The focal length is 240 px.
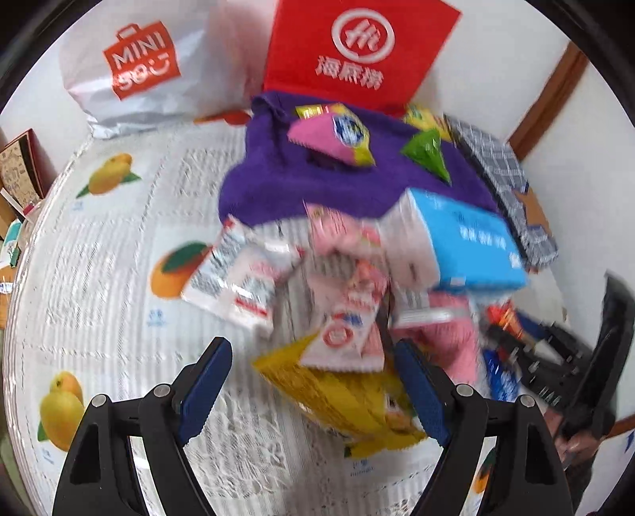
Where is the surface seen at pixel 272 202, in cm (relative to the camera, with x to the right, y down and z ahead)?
(-3.2, -5.8, 18.6)

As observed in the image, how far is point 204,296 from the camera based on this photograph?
154 mm

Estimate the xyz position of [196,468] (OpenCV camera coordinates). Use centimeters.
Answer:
(-7.1, 11.9, 10.2)

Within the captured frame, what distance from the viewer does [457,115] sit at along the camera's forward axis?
0.414m

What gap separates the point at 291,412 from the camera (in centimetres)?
13.8

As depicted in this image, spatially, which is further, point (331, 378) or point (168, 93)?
point (168, 93)

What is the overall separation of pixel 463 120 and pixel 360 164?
1.514 feet

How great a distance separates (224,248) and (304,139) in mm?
121

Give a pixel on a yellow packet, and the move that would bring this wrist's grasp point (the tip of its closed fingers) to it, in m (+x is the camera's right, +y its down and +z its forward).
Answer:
(349, 401), offset (0.017, 0.021, -0.034)

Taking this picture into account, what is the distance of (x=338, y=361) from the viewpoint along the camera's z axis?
10.3 cm

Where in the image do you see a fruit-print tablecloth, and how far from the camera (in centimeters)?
(119,278), 14.5 centimeters

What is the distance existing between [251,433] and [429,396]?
0.110m

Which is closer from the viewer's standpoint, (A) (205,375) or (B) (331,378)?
(A) (205,375)

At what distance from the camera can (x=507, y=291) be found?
0.204 metres

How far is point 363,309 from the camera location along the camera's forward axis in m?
0.132

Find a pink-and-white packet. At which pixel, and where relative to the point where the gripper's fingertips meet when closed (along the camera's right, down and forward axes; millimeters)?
(345, 337), offset (16, -5, -17)

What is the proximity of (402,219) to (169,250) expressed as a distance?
192 millimetres

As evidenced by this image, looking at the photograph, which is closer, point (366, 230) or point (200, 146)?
point (366, 230)

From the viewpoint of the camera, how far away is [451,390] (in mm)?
69

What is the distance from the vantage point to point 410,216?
0.183 metres
